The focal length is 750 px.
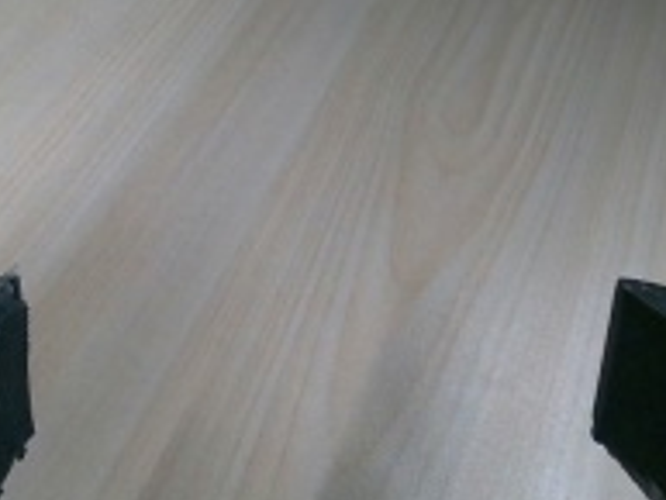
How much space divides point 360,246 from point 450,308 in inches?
0.94

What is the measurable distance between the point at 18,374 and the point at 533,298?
0.12 metres

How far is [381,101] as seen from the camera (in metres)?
0.20

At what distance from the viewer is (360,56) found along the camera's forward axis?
20.5 centimetres

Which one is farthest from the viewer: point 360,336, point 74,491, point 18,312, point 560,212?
point 560,212

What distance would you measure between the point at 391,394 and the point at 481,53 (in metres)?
0.11

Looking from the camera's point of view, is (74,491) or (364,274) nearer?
(74,491)

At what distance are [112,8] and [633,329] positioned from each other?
16.0cm

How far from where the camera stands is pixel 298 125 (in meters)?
0.19

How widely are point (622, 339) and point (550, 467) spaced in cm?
6.3

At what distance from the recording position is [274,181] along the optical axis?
17.6 cm

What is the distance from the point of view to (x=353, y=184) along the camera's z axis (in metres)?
0.18

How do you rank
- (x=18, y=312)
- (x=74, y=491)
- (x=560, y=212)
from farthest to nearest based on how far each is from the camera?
(x=560, y=212), (x=74, y=491), (x=18, y=312)

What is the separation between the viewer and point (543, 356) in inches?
6.45

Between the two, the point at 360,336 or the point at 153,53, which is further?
the point at 153,53

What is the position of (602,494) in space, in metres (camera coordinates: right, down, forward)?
(0.051, 0.047, 0.149)

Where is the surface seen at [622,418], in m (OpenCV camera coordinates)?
(0.035, 0.021, 0.096)

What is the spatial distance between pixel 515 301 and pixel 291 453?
62 millimetres

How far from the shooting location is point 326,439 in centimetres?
14.3

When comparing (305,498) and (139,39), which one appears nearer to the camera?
(305,498)

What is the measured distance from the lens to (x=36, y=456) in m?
0.13

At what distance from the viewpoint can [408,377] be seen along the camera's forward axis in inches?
6.09

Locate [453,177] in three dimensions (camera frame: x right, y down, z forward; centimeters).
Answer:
(2.9, -1.8, 18.7)
